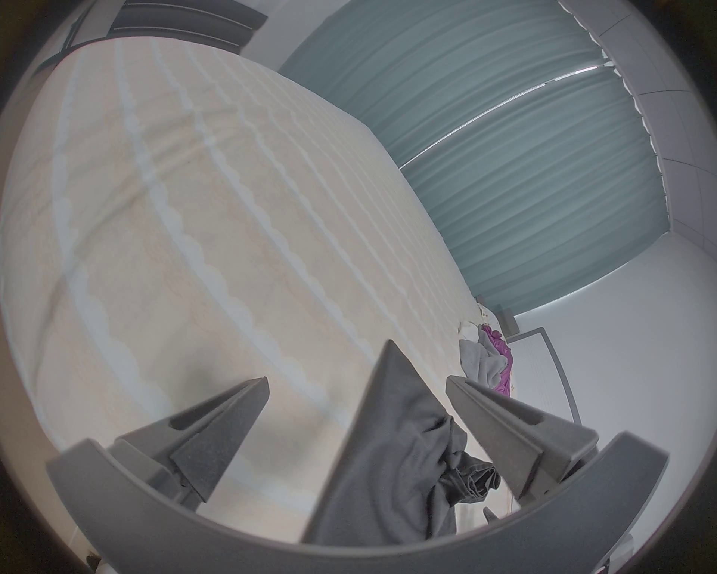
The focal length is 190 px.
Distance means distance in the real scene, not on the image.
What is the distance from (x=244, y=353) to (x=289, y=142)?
31.2cm

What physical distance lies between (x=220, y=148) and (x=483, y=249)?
1.75 metres

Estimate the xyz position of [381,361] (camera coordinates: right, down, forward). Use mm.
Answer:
(28, 87, 217)

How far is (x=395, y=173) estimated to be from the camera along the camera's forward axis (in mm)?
905

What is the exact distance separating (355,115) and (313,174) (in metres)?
1.56

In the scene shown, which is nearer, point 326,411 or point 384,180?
point 326,411

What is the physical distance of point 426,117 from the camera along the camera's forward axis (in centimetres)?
110.7

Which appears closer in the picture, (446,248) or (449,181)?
(446,248)

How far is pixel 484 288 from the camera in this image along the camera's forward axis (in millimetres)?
1579

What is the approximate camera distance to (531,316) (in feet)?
4.63

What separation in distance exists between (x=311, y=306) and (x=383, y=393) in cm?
11.6

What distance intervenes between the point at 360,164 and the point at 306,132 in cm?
20.3

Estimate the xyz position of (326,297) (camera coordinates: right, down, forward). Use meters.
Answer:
(-0.031, 0.010, 0.197)

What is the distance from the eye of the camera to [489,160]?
3.588 feet

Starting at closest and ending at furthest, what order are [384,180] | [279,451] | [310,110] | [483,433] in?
[483,433]
[279,451]
[310,110]
[384,180]

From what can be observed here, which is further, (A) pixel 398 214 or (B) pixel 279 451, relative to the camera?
(A) pixel 398 214

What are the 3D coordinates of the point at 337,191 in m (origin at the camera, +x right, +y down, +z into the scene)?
(-0.035, -0.164, 0.310)

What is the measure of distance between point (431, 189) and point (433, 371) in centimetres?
145.6

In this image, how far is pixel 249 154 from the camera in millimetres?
184

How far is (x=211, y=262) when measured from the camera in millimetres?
120

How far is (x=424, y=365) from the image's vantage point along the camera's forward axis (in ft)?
0.98

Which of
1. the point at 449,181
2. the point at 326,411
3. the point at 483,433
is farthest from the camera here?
the point at 449,181

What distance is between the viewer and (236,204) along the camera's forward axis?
0.15m
